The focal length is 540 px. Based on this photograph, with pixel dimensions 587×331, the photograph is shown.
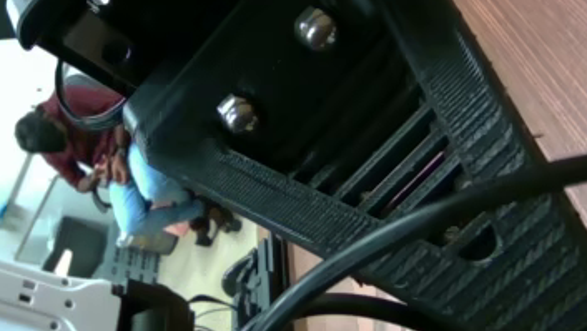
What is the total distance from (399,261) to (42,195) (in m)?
3.481

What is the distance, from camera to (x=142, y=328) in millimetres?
383

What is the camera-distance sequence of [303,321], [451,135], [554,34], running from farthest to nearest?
[303,321] → [554,34] → [451,135]

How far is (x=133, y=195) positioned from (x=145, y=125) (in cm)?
252.5

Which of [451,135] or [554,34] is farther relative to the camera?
[554,34]

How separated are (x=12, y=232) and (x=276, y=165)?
12.177 ft

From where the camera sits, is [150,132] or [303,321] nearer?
[150,132]

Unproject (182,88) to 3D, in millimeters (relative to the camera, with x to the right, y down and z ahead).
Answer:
(-22, -15, 103)

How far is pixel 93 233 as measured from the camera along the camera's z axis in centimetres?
334.8

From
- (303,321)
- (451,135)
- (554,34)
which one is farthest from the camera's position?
(303,321)

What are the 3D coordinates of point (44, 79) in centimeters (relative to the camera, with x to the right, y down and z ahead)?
(-129.9, -45.1, 269.2)

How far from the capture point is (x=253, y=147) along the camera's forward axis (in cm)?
10.1

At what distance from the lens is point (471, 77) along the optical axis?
0.281 ft

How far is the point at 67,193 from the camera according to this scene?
3.213 m

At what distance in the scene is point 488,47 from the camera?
1.324ft

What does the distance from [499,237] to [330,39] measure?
0.044 meters

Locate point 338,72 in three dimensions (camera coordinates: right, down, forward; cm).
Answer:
(0.8, -1.6, 9.6)

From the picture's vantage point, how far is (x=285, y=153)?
3.94 inches

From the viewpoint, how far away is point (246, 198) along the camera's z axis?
9.7 cm

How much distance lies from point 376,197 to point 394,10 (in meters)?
0.031

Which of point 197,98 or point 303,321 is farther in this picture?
point 303,321

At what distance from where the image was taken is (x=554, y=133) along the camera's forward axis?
1.079ft
